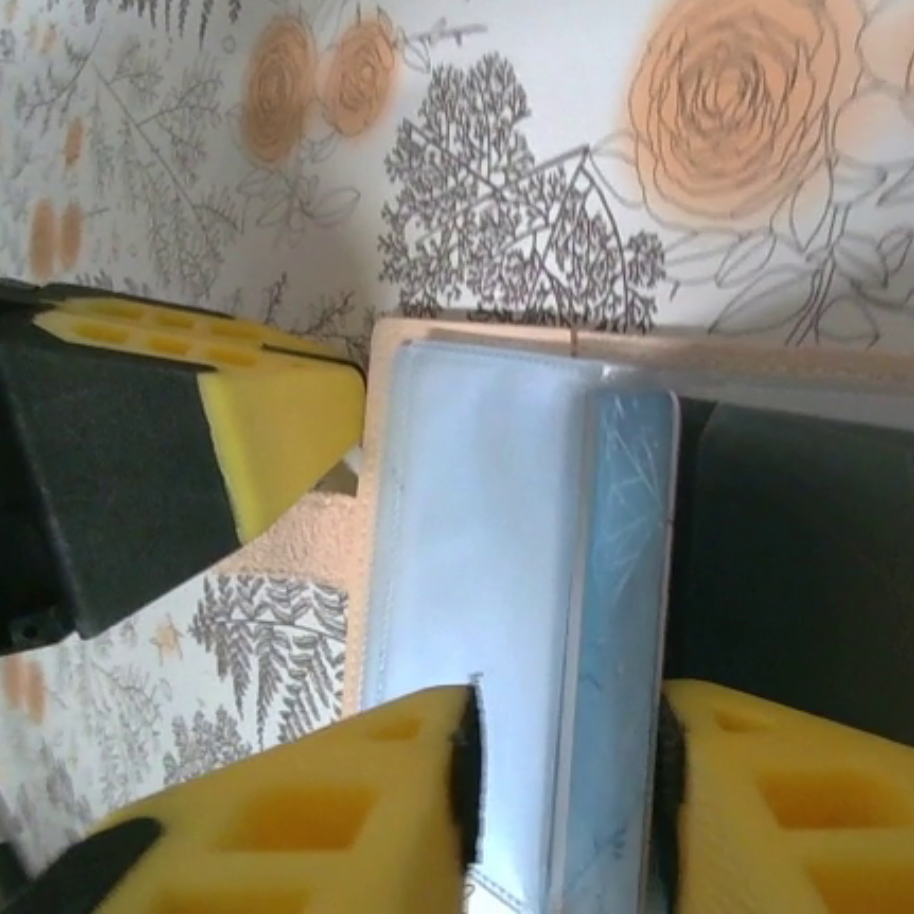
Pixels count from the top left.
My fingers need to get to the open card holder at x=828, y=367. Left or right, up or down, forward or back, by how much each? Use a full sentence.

I can touch the open card holder at x=828, y=367 with my fingertips by moving 1.4 in right, 1.1 in up and 1.4 in forward.

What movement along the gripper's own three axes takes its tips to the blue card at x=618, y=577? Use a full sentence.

Relative to the jaws and in their own frame, the blue card at x=618, y=577 is 0.2 in right, 0.5 in up and 0.4 in forward.

